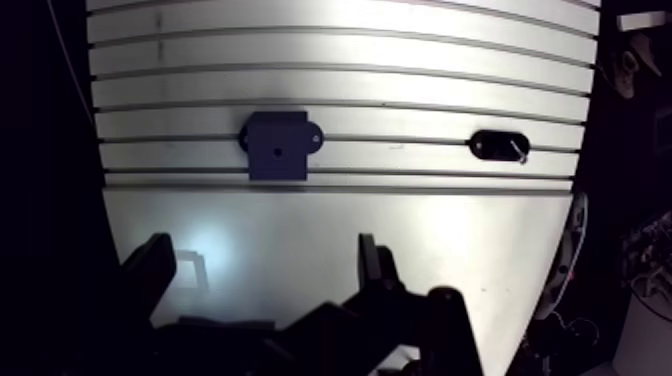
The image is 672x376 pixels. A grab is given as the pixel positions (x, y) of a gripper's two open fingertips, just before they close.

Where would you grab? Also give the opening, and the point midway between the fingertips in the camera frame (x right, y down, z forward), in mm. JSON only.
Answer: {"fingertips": [[245, 144], [313, 143]], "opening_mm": 90, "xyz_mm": [-69, -71, 494]}

